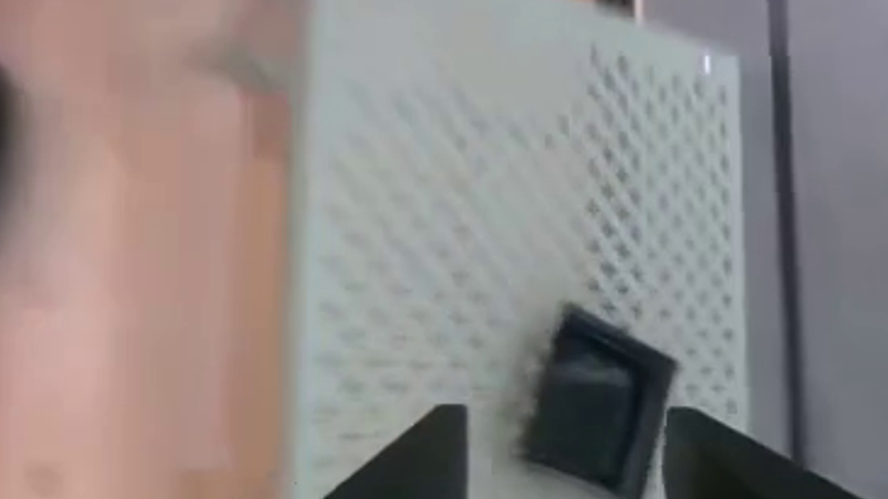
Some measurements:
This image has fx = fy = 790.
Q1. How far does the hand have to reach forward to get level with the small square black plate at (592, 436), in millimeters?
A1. roughly 174 millimeters

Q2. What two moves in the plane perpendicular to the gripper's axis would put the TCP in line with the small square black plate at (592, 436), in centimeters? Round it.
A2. right 3 centimeters / down 10 centimeters

